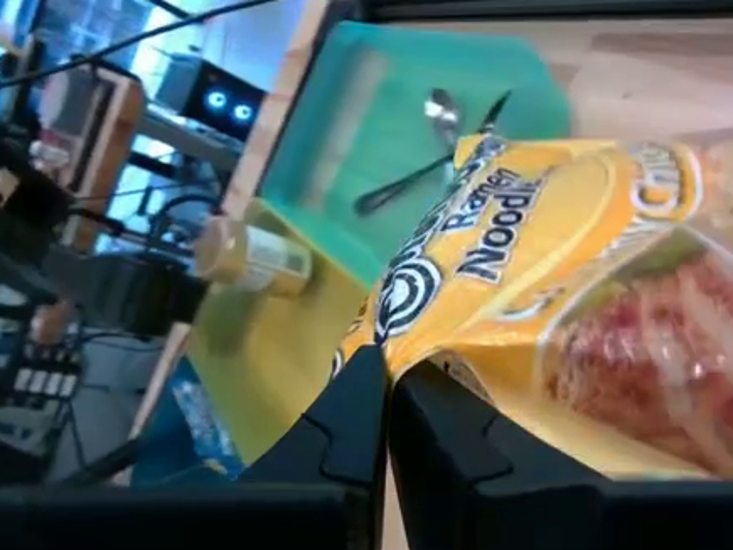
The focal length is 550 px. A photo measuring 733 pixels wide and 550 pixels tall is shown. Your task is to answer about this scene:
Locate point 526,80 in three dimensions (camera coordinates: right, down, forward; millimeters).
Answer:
(116, -141, 403)

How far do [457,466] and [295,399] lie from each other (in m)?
0.484

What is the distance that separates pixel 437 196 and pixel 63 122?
1694 millimetres

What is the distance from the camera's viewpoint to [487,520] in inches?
2.29

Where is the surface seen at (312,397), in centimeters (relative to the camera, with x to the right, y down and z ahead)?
(-5.1, 11.4, 51.1)

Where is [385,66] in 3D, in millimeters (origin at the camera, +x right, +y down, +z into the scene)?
(18, -207, 549)

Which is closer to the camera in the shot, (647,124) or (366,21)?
(647,124)

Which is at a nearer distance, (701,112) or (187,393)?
(701,112)

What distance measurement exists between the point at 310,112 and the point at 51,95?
1.745m

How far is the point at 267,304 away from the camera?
61.3 centimetres

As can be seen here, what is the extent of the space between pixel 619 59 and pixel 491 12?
13.4 centimetres

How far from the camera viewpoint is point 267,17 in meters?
2.927

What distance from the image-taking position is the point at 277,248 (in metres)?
0.512

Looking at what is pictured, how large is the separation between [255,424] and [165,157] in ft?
8.731

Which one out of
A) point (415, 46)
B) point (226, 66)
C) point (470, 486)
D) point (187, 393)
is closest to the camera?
point (470, 486)

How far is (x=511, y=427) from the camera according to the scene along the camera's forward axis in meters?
0.073

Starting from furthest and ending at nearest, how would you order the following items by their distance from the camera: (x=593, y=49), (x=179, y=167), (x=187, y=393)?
(x=179, y=167) → (x=187, y=393) → (x=593, y=49)

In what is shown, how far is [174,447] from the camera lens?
636 millimetres

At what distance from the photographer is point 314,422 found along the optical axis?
7.3cm

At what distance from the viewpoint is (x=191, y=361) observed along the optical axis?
56.3 centimetres

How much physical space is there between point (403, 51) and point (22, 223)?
36.2 centimetres

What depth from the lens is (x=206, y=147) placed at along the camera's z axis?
5.366 ft

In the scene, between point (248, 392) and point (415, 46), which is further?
point (248, 392)
